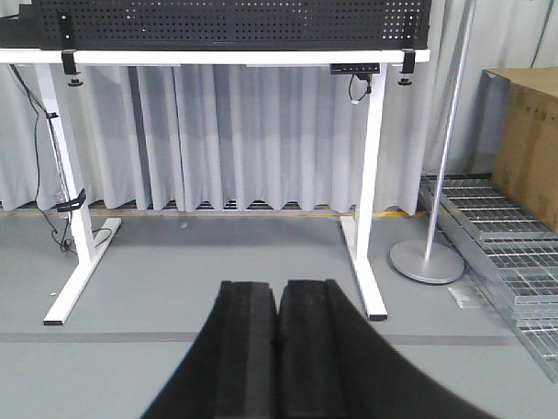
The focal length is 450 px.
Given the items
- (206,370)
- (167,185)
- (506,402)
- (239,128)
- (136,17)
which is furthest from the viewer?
(167,185)

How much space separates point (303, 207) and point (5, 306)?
1.249 m

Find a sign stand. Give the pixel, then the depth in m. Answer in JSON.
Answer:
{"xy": [428, 260], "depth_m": 1.787}

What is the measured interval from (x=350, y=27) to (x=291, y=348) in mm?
1193

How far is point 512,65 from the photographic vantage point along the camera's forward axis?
202.0 cm

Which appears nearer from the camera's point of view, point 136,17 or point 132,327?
point 136,17

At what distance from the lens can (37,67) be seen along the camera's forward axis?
1.380m

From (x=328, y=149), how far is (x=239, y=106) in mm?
449

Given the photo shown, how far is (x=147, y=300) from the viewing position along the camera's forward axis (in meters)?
1.611

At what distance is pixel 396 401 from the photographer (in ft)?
0.240

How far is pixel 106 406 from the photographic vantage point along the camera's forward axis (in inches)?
47.88

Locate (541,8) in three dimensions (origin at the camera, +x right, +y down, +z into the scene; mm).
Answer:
(1098, -843, 1894)

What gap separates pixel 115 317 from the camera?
5.010ft

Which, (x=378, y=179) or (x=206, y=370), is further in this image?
(x=378, y=179)

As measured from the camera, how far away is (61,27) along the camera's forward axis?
1.134 metres

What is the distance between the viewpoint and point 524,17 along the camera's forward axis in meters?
1.920

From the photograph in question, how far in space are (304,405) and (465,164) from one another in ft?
7.868

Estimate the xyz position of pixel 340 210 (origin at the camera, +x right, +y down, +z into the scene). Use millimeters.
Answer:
(295, 7, 2165)
